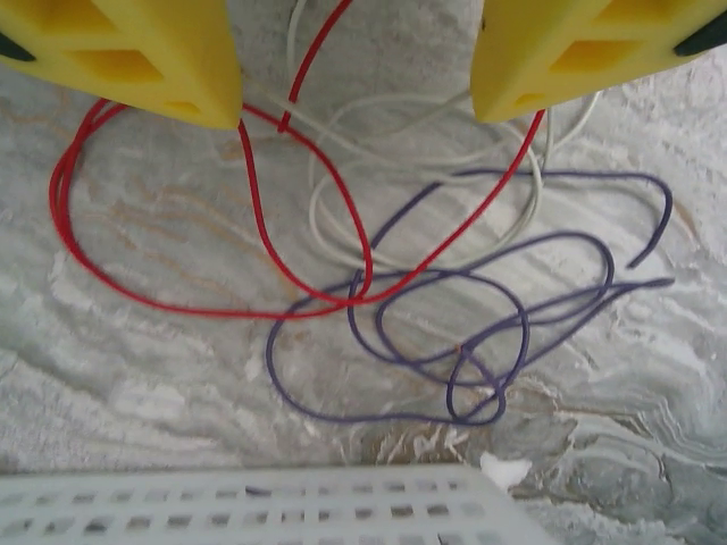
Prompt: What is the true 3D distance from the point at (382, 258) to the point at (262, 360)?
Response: 5.2 cm

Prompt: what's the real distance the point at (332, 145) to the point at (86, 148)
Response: 6.8 cm

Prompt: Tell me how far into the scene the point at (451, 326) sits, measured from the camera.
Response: 15.0 cm

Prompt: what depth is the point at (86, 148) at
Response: 12.2 cm

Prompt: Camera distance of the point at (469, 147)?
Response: 13.2 cm

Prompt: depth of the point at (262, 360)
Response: 14.7 cm

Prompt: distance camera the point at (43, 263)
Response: 13.1 cm

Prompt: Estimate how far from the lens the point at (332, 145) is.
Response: 12.8 cm

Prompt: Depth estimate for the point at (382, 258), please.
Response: 14.0 cm

